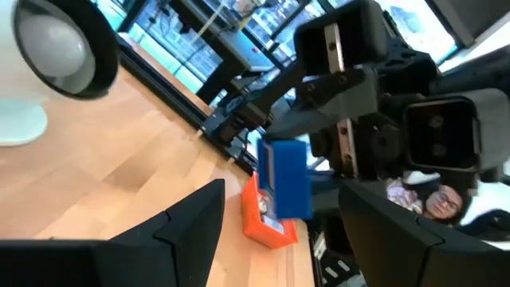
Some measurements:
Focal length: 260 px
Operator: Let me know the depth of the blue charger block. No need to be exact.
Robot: The distance from the camera to the blue charger block comes out to 5 inches.
